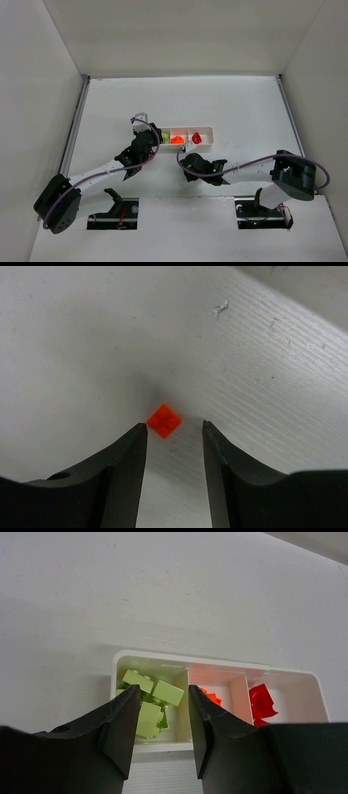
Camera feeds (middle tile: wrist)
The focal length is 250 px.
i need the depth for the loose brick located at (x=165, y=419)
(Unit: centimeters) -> 15.3 cm.
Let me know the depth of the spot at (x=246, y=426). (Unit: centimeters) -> 14.8 cm.
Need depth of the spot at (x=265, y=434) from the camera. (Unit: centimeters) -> 14.8 cm.
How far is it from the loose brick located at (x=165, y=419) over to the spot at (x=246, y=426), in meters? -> 0.049 m.
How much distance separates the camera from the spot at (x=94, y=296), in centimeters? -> 14.6 cm.
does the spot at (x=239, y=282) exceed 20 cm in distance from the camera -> No.
